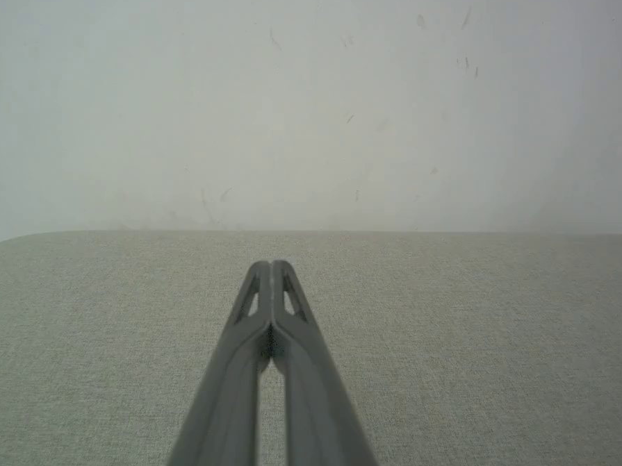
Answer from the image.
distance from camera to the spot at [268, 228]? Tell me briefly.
24.3 in or so.
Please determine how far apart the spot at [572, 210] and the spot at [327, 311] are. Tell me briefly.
approx 24.3 in
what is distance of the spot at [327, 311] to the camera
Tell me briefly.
Roughly 11.6 in from the viewpoint.
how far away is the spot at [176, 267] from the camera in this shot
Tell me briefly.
I'd estimate 13.9 in.
